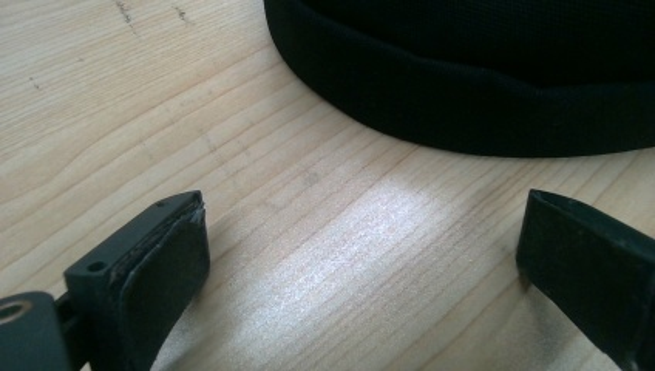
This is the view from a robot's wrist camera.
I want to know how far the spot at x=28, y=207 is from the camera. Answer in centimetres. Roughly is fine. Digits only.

11

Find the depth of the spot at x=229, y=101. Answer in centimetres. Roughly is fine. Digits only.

14

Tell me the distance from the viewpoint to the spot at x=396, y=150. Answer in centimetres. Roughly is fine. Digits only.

12

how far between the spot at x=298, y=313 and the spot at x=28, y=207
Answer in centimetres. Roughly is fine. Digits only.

10

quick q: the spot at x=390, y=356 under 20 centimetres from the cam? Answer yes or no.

yes

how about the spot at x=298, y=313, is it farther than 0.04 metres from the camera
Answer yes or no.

yes

